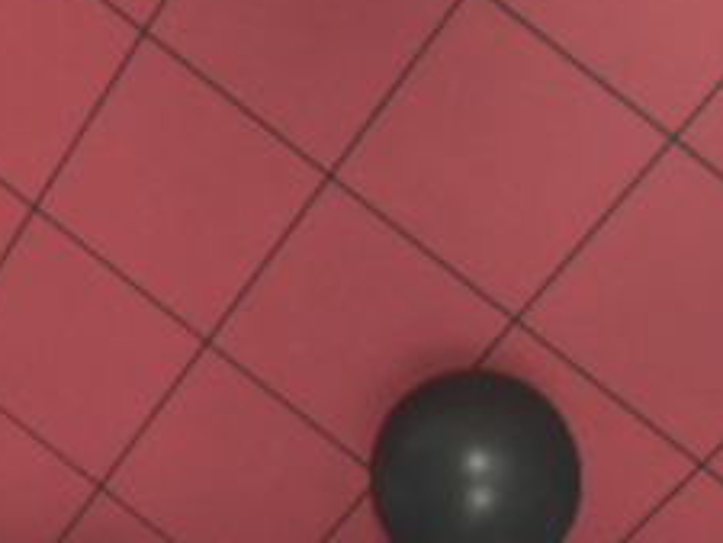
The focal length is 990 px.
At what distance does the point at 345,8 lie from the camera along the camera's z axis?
0.19 metres

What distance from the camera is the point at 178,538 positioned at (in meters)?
0.23

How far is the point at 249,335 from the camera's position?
0.700ft

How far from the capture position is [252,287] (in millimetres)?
210

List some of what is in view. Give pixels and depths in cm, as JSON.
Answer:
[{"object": "ball", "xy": [473, 477], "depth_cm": 16.9}]

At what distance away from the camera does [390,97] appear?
0.625ft

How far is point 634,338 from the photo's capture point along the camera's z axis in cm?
19.4
